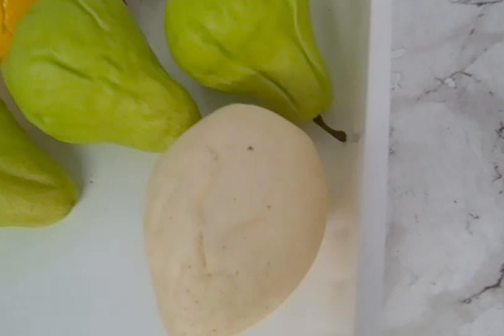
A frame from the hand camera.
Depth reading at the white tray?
It's about 147 mm away.
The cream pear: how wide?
78 mm
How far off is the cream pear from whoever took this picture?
The cream pear sits about 142 mm away.
